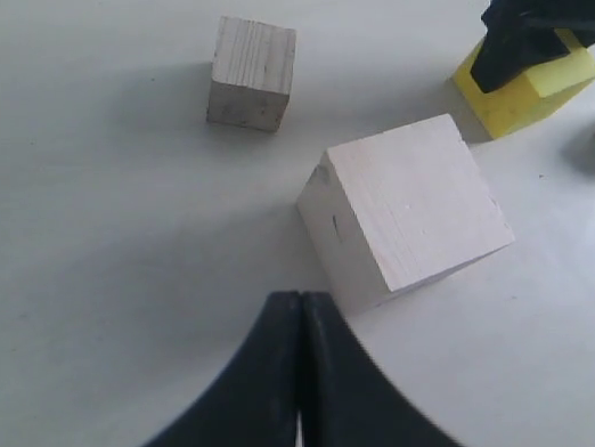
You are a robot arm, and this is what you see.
Question: Tell me if the spot at pixel 42,135 is beyond 90 centimetres from the camera.
Answer: no

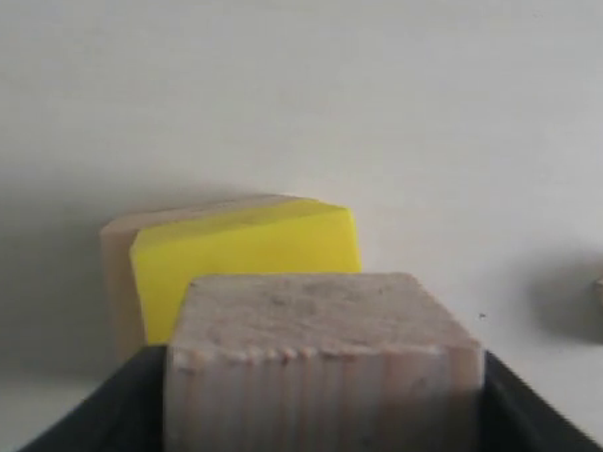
Question: Tell me if the spot at pixel 424,44 is beyond 20 centimetres from the camera.
Answer: yes

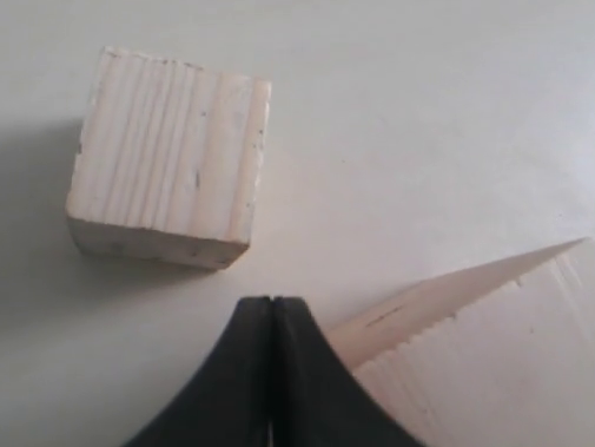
Question: Tell me if the spot at pixel 74,139 is beyond 9 centimetres from the camera.
Answer: yes

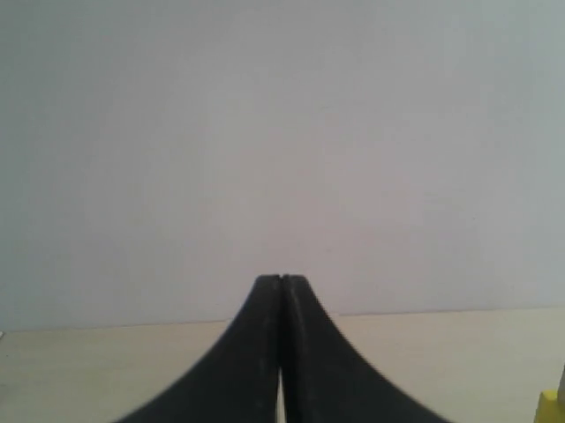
Question: Tell me if the spot at pixel 208,164 is beyond 47 centimetres from the camera.
Answer: yes

